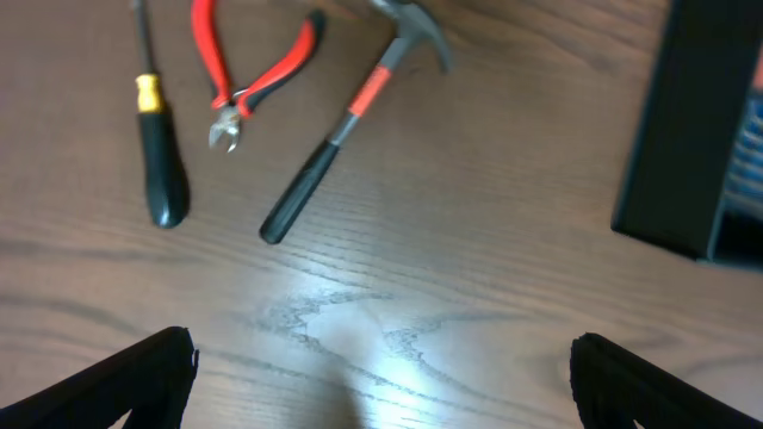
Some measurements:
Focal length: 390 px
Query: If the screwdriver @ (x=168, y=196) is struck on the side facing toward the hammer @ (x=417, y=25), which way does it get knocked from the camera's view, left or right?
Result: Left
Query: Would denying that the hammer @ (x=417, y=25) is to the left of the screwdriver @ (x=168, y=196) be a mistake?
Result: No
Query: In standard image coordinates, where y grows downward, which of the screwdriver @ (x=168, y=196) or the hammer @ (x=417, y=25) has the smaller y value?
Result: The hammer
